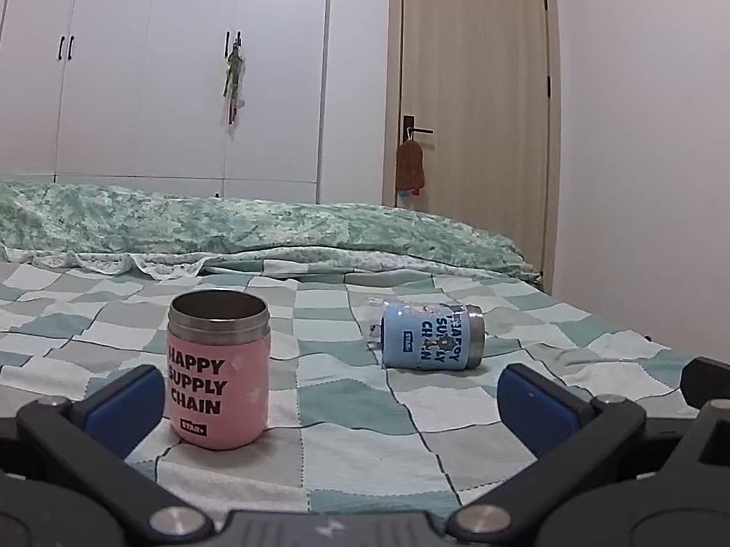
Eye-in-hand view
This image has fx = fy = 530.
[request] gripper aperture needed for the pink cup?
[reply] Around 0.076 meters across.
